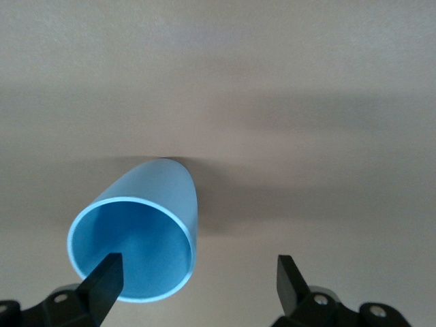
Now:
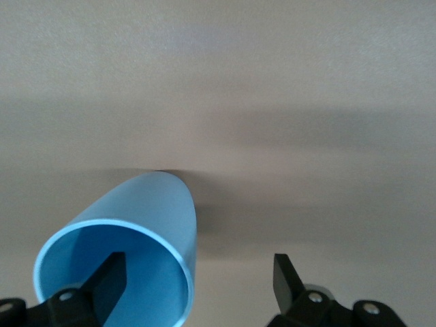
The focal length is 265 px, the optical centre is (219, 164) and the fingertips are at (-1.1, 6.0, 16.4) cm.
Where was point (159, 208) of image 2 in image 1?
[166, 189]
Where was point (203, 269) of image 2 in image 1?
[203, 244]
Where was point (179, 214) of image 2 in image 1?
[183, 194]
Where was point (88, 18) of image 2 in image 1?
[98, 22]
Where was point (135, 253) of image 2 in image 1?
[147, 227]
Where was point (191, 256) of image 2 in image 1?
[194, 228]
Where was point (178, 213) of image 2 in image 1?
[182, 193]
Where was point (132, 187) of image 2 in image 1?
[142, 172]
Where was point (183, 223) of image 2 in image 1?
[187, 201]
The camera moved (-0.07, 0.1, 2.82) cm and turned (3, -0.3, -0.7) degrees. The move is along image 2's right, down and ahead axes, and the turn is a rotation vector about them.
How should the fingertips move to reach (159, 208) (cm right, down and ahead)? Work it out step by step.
In image 1: (166, 189)
Lens distortion: small
Corrected for the turn = (166, 189) rotated by (-3, 0.3, 0.7) degrees = (167, 202)
Shift in x = 167 − 159 = 8 px, too small to triangulate
Depth ≈ 14.4 cm
Right of the camera = (x − centre x) × depth ÷ focal length = (159 − 219) × 14.4 ÷ 265 = -3.3 cm
Down from the camera = (y − centre y) × depth ÷ focal length = (208 − 164) × 14.4 ÷ 265 = 2.4 cm
Offset = (right, down, depth) − fingertips = (-3.3, 2.4, 14.4) − (-1.1, 6.0, 16.4) = (-2.2, -3.6, -2.0) cm
Is that point where the fingertips would close? no
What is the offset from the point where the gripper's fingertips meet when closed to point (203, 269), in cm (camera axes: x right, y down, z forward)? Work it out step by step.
In image 1: (203, 244)
Lens distortion: small
Corrected for the turn = (203, 244) rotated by (-3, 0.3, 0.7) degrees = (203, 259)
Shift in y = 259 − 269 = -10 px
Pixels from centre = 259 − 164 = 95 px
Depth = (focal length × move down − pixels from centre × move ahead) ÷ shift = (265 × 0.1 − 95 × 2.82) ÷ (-10) = (26.5 − 267.9) ÷ (-10) = -241.4 ÷ (-10) = 24.1 cm
Right of the camera = (x − centre x) × depth ÷ focal length = (203 − 219) × 24.1 ÷ 265 = -1.5 cm
Down from the camera = (y − centre y) × depth ÷ focal length = (269 − 164) × 24.1 ÷ 265 = 9.5 cm
Offset = (right, down, depth) − fingertips = (-1.5, 9.5, 24.1) − (-1.1, 6.0, 16.4) = (-0.4, 3.5, 7.7) cm
Is that point where the fingertips would close? no
